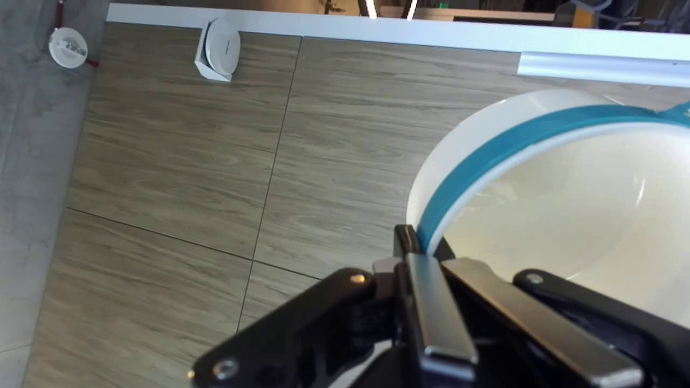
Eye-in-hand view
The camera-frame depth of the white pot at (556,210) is 7.4 in.
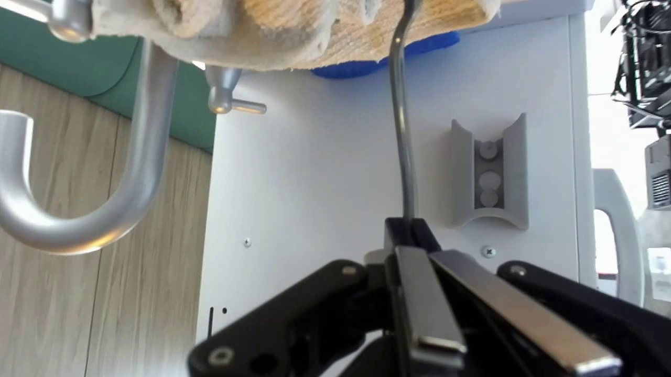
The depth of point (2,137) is 8.4 in.
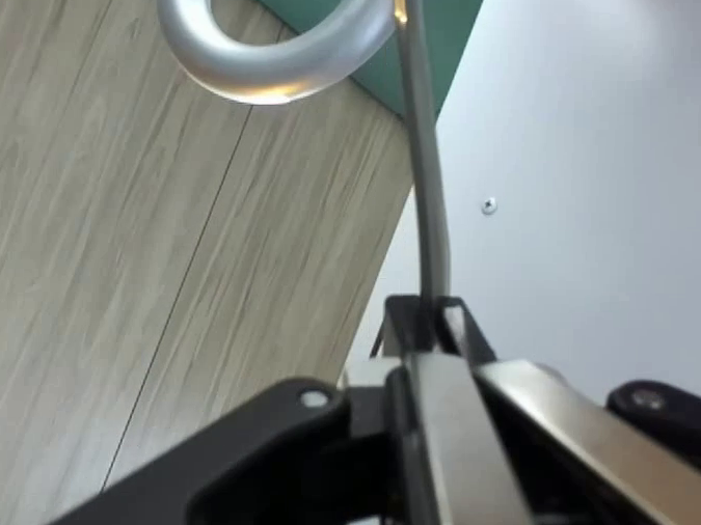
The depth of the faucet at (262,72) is 9.8 in.
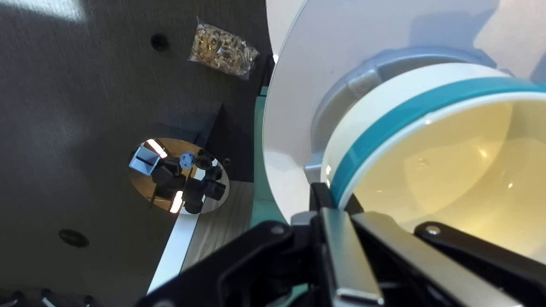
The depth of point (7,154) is 83.4 in.
